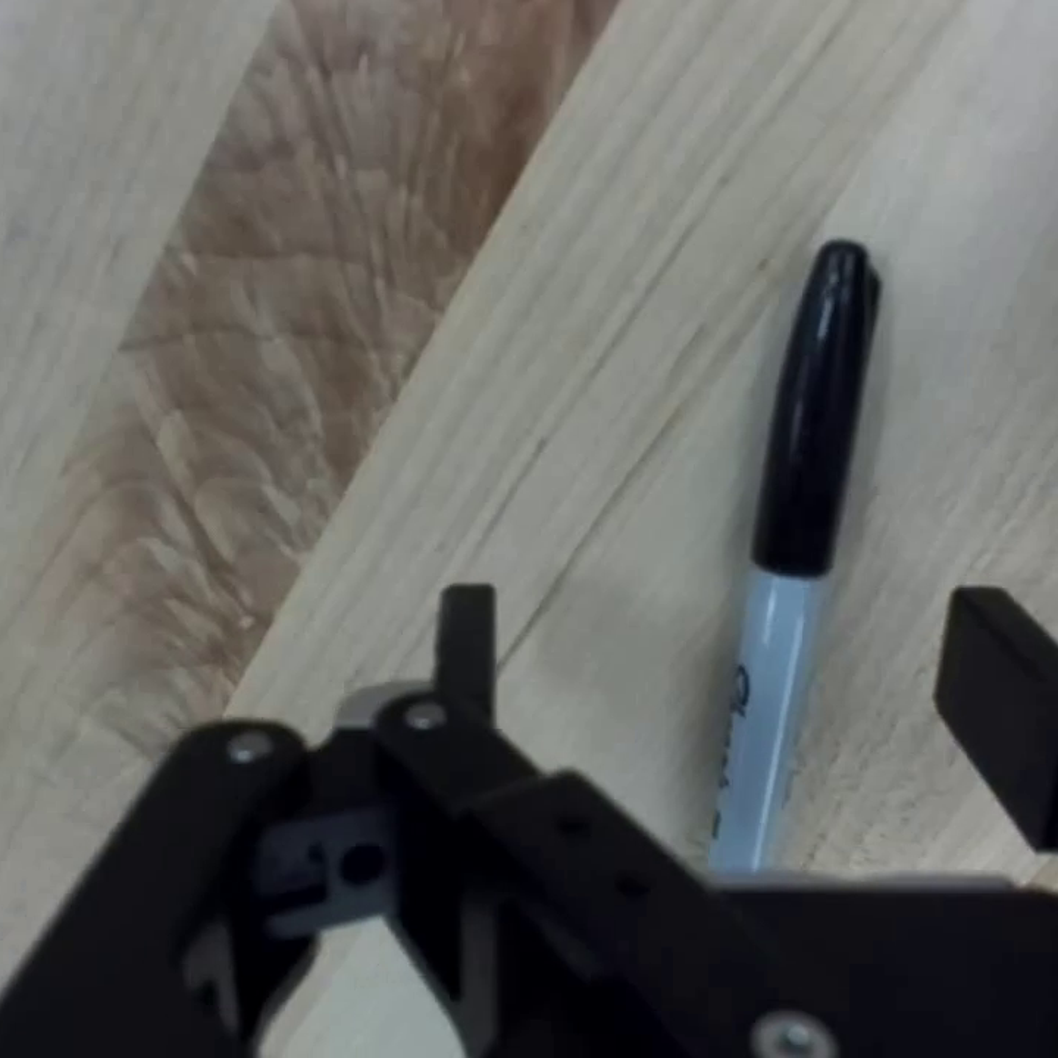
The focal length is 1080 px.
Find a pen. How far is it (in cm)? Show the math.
Location: (823, 369)
Opposite edges: (753, 551), (831, 565)
Size in pixels = sqrt((831 - 753)^2 + (565 - 551)^2) = 79 px
Physical size: about 1.2 cm
Distance = focal length * physical size / size in pixels = 1080 * 1.2 / 79 = 16.4 cm
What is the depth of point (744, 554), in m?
0.181
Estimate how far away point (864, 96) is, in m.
0.158
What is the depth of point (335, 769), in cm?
11.8
